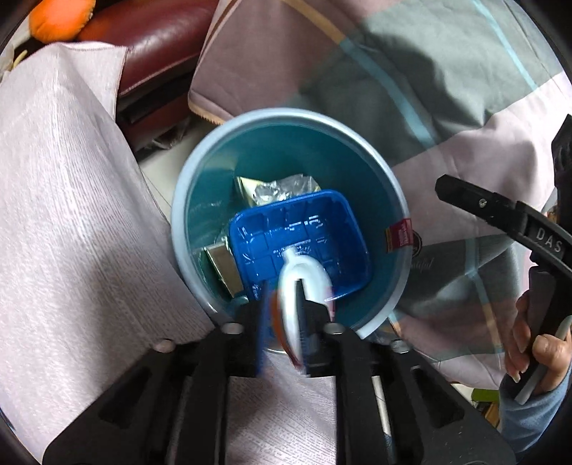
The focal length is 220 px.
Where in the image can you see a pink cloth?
(64, 215)

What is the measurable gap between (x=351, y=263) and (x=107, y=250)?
9.98 inches

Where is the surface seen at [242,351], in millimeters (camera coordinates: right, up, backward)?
(-14, -43, -71)

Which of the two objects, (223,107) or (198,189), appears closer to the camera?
(198,189)

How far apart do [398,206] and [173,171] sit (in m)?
0.61

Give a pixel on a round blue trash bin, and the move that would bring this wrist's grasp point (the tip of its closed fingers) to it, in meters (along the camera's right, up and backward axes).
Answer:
(400, 250), offset (0.129, 0.015, -0.078)

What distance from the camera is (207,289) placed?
148mm

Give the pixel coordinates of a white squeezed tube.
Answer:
(311, 272)

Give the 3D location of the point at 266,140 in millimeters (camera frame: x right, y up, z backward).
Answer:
(-15, 101, -225)

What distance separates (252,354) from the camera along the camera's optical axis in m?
0.07

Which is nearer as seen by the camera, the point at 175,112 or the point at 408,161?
the point at 408,161

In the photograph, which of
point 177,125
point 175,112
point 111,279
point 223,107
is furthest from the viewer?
point 177,125

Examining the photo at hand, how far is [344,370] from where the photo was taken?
0.06 m

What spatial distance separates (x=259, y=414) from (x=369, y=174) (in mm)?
252

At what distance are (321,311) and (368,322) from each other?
0.11 metres

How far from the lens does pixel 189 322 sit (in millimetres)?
95

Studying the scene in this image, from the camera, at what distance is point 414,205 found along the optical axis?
0.24 meters

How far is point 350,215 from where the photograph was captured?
252 mm

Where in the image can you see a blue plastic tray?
(307, 233)

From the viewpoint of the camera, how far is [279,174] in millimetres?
292

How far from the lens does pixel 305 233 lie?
29.7cm

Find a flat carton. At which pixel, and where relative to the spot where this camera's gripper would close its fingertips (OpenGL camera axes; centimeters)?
(223, 265), offset (-6.6, -0.3, -11.9)
